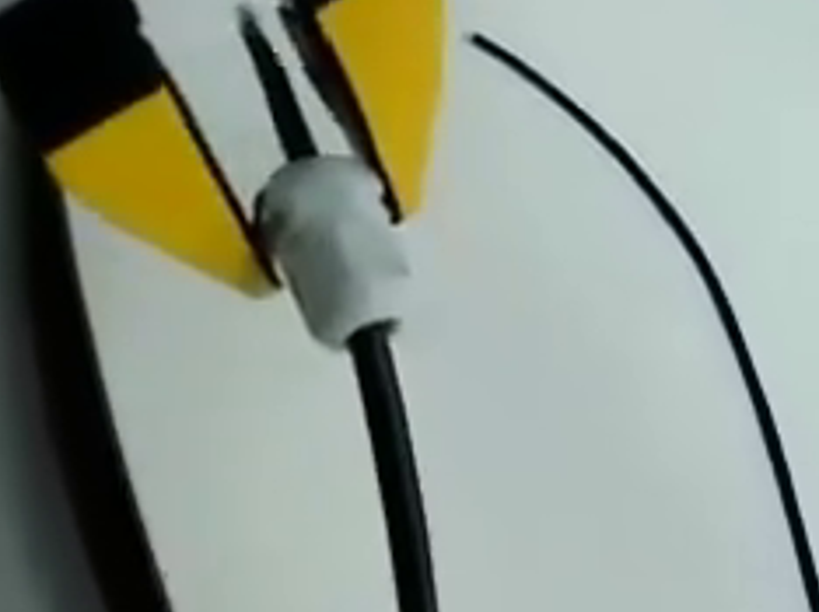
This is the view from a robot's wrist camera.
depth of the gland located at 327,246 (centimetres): 10.6
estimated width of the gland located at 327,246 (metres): 0.019
